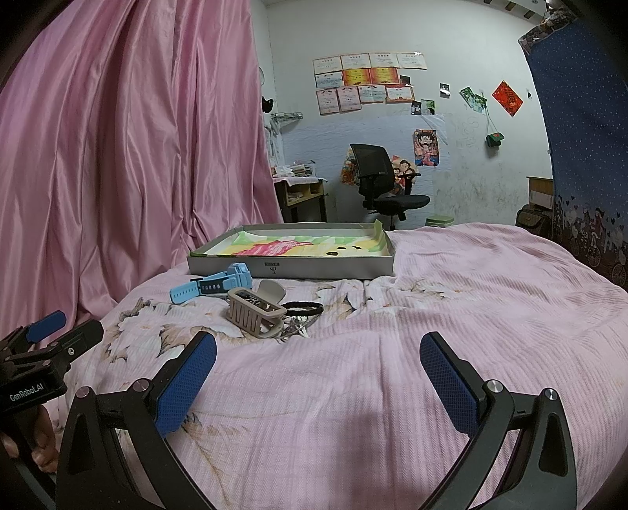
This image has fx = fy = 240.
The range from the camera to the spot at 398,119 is 1896 mm.
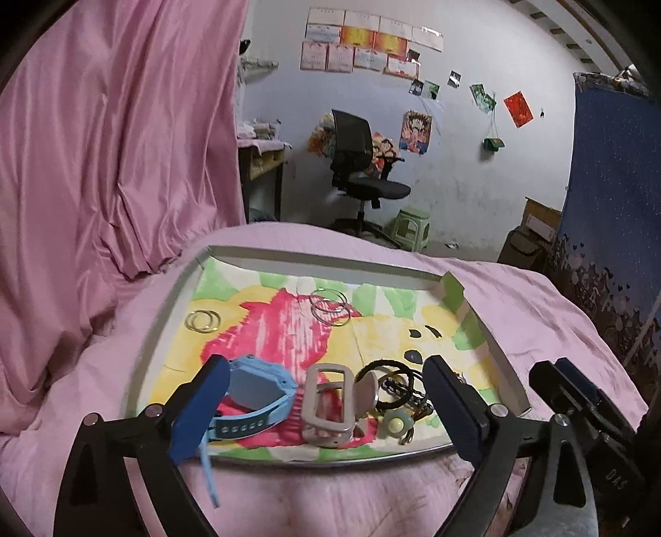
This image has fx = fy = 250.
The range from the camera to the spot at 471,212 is 2079 mm.
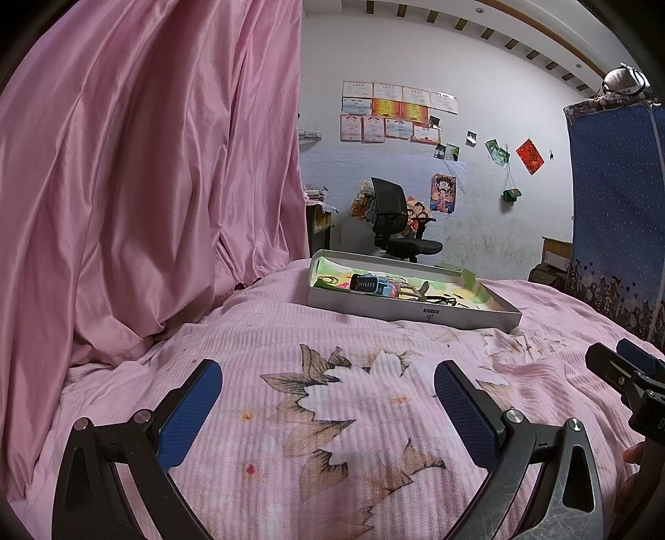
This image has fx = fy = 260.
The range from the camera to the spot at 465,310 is 321 mm.
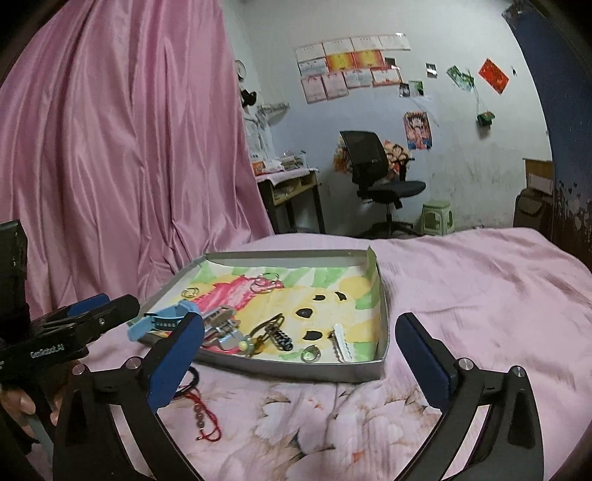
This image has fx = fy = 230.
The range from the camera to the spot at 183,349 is 80 mm.
